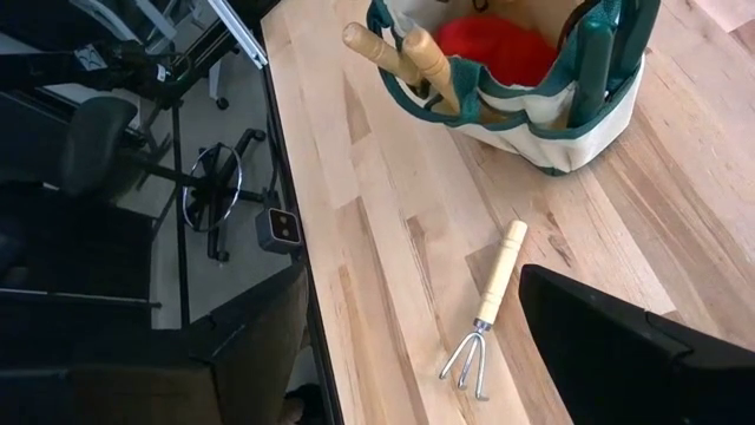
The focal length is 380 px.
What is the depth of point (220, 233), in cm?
197.8
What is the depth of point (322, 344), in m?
0.433
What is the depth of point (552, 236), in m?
0.332
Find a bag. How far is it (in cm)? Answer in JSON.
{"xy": [559, 148], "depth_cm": 27.0}
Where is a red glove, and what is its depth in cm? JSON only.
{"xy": [484, 39], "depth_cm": 32.5}
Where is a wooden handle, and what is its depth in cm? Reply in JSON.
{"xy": [499, 278], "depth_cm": 32.7}
